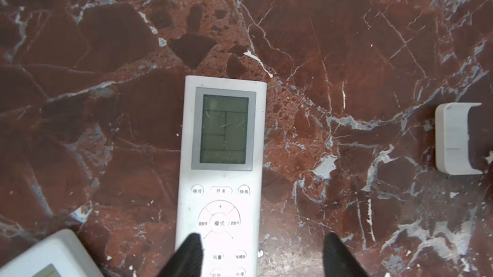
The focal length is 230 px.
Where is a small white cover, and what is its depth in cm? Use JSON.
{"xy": [453, 138], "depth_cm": 19.7}
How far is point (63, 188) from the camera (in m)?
0.153
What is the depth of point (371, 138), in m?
0.189
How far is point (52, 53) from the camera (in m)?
0.154
